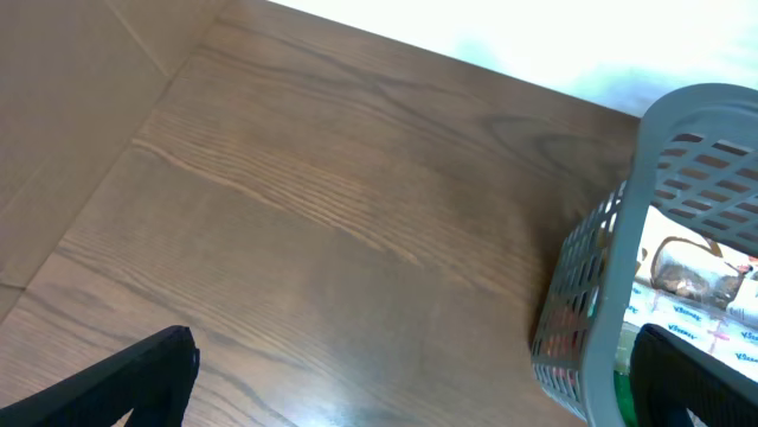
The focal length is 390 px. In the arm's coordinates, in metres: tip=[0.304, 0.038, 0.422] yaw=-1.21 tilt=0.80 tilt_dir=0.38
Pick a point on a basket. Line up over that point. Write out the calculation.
Basket: pixel (693, 178)
Spot straight below the gripper: (386, 353)
Error right in the picture ≈ 0.294 m
Error up in the picture ≈ 0.158 m
Picture right, in the arm's axes = (cos(yaw), sin(yaw)) = (cos(-1.21), sin(-1.21)) = (0.353, -0.936)
Picture up, in the arm's axes = (-sin(yaw), cos(yaw)) = (0.936, 0.353)
Move = error right × picture right + error up × picture up = 0.294 × (0.353, -0.936) + 0.158 × (0.936, 0.353) = (0.252, -0.219) m
Target = tip + move = (0.304, 0.038) + (0.252, -0.219) = (0.556, -0.181) m
Distance to move = √(0.252² + (-0.219)²) = 0.334 m
Lined up before the move (within 0.02 m)? 0.334 ≥ 0.02, so no
